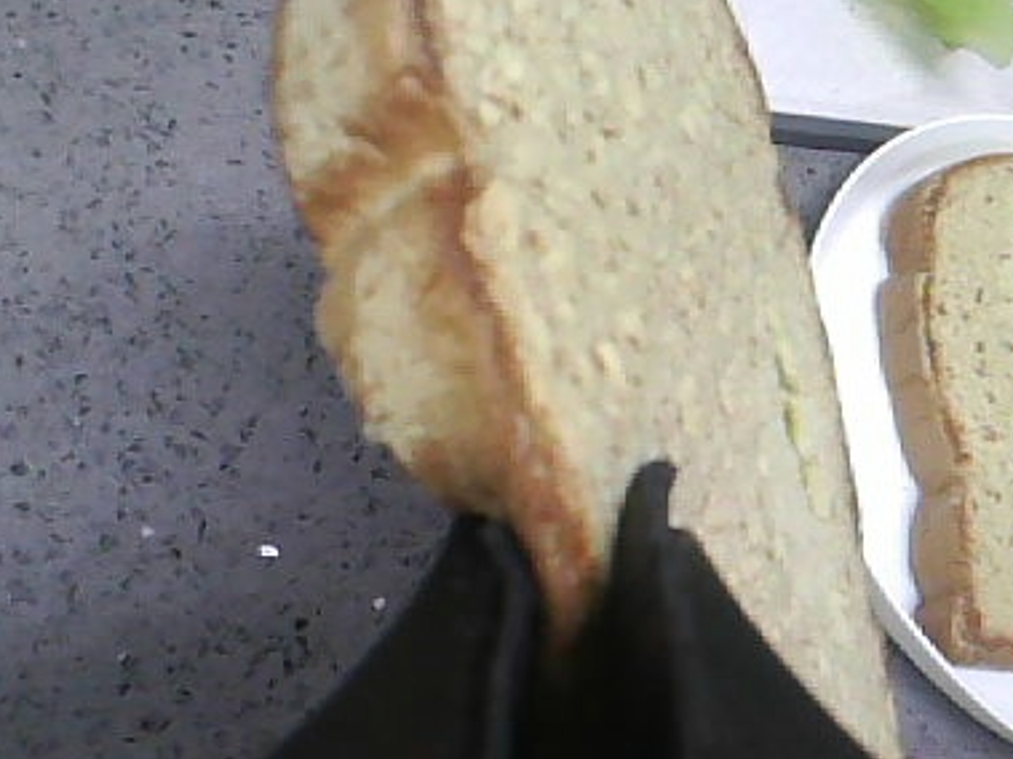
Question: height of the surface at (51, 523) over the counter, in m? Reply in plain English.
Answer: It's 0.000m up.

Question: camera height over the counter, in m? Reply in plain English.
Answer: It's 0.258m up.

